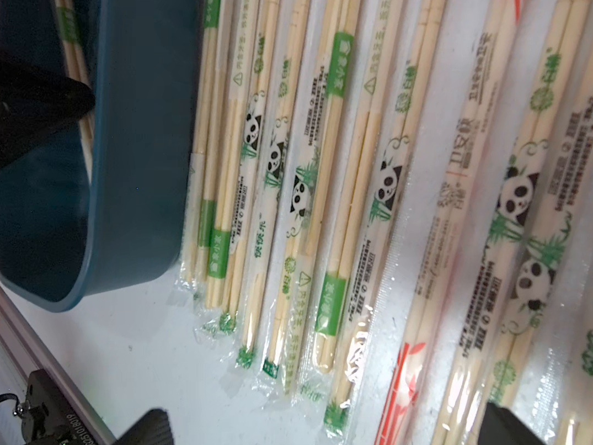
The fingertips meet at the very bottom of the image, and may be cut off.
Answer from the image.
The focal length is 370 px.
Q: How far off are the gripper fingertips from the teal storage box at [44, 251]?
A: roughly 0.31 m
